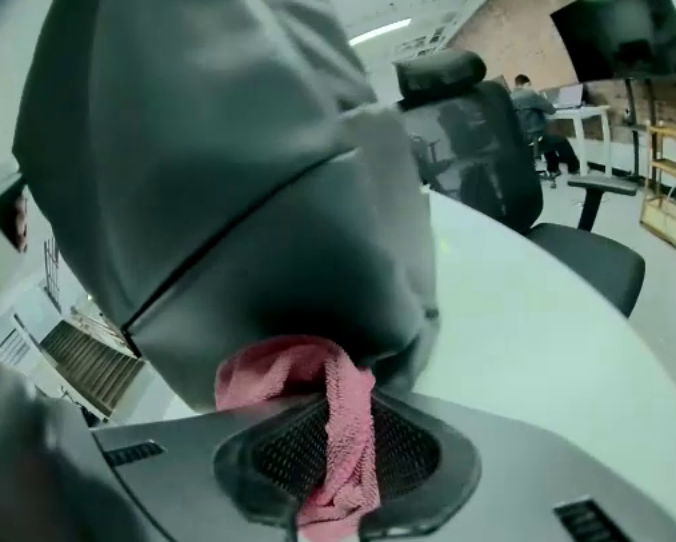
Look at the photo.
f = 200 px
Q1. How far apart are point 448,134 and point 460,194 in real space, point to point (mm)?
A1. 204 millimetres

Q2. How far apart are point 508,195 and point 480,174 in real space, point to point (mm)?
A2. 143 millimetres

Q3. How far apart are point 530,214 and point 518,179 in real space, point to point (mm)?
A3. 152 millimetres

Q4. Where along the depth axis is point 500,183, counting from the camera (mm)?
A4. 573 millimetres

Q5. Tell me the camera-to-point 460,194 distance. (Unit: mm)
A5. 597 millimetres

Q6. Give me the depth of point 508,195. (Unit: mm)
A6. 582 millimetres

